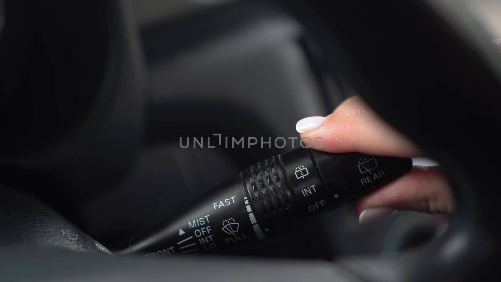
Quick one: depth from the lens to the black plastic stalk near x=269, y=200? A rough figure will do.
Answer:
It's 19 centimetres away.
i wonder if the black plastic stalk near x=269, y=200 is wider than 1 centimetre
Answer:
Yes.
